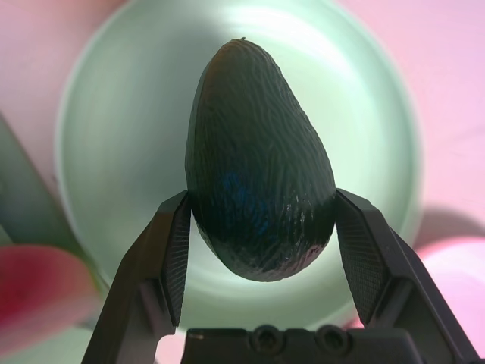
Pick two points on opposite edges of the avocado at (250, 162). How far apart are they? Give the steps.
Actual size ≈ 5.1 cm
Edges: (188, 194), (314, 131)
Size in pixels = √((314 − 188)² + (194 − 131)²) = 141 px
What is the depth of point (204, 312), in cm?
16.1
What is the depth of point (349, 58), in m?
0.186
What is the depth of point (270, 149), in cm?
9.4
